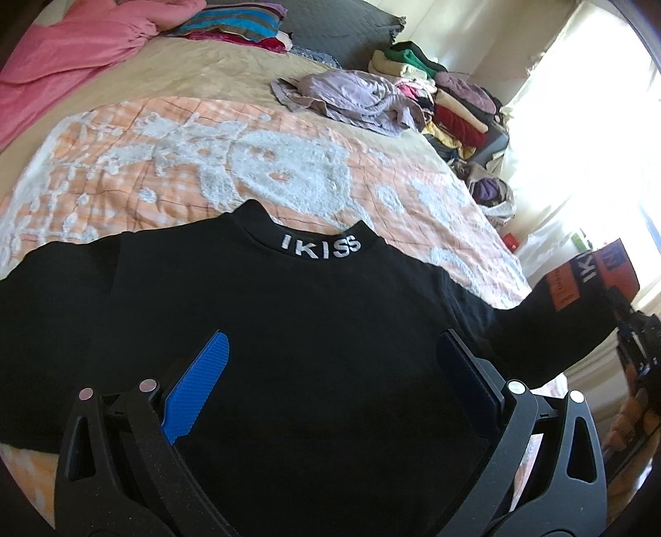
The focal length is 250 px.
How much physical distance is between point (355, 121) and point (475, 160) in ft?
4.716

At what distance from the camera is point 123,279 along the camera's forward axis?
13.3cm

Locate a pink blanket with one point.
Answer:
[74,54]

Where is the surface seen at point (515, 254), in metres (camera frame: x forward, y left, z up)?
(1.310, -1.186, 0.052)

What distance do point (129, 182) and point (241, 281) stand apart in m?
0.184

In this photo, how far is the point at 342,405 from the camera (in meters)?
0.163

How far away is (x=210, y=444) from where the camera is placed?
4.19 inches

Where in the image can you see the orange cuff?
[595, 269]

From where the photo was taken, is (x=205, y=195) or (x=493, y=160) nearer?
(x=205, y=195)

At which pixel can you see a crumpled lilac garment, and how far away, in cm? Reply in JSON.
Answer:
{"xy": [347, 96], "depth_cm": 59.8}

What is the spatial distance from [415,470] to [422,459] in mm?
12

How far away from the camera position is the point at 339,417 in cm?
15.6

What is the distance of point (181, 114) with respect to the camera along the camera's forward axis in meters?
0.306

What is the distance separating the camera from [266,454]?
0.390 ft

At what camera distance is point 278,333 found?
17.6 centimetres

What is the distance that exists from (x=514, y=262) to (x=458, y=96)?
1.447 metres

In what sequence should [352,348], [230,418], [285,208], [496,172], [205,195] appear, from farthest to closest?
[496,172]
[285,208]
[205,195]
[352,348]
[230,418]

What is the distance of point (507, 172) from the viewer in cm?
146.5

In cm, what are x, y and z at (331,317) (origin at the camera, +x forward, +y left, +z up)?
(20.6, -0.1, -4.5)

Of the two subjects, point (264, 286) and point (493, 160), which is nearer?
point (264, 286)

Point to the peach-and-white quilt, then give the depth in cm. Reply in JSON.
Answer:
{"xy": [206, 157], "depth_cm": 28.1}
